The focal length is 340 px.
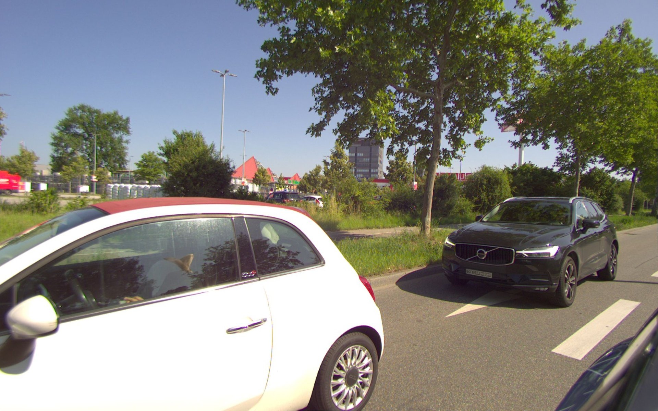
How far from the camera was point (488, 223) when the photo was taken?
6430 millimetres

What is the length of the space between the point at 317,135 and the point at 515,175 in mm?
32352

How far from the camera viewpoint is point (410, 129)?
44.3 feet

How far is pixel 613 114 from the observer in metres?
19.1

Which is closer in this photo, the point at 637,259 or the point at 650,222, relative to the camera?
the point at 637,259

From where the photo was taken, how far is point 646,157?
25.1m

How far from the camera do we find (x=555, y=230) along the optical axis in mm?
5163

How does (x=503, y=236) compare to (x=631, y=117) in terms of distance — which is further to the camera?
(x=631, y=117)

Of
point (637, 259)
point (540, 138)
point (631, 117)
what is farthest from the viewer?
point (540, 138)

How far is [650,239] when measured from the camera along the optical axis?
14.7 meters

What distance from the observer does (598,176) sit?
157ft

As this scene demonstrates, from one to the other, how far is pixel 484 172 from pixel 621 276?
831 inches

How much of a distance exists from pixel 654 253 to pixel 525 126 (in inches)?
434

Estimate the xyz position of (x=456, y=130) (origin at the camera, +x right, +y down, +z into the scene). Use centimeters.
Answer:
(465, -241, 1201)

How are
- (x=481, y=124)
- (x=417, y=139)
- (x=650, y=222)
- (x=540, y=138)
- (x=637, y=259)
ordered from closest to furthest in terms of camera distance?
(x=637, y=259) → (x=481, y=124) → (x=417, y=139) → (x=540, y=138) → (x=650, y=222)

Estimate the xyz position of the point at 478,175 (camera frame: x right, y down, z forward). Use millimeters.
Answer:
(12340, -1995, 27223)

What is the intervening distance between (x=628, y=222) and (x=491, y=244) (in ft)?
80.3

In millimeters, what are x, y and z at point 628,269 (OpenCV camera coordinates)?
(6898, 1493, 7726)

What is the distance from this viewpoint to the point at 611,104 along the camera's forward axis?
17.5 m

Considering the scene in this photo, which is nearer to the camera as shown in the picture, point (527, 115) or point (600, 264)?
point (600, 264)

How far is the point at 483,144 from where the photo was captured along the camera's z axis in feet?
40.0

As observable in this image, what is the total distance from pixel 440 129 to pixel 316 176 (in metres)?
35.9

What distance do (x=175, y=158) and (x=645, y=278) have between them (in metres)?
14.9
